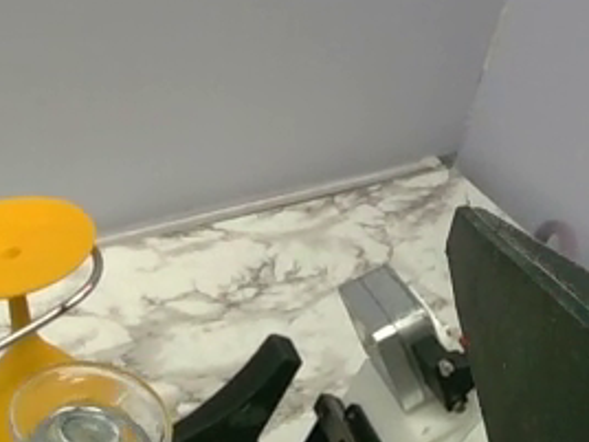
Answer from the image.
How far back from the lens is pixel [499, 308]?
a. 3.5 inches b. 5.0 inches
b. 5.0 inches
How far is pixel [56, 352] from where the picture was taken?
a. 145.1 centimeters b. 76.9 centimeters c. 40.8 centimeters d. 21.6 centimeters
c. 40.8 centimeters
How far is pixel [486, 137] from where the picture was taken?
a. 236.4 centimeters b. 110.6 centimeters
b. 110.6 centimeters
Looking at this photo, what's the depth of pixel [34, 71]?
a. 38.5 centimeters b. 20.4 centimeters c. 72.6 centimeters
c. 72.6 centimeters
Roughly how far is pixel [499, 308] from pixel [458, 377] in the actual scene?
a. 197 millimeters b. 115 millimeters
a. 197 millimeters
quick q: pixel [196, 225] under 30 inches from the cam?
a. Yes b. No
b. No
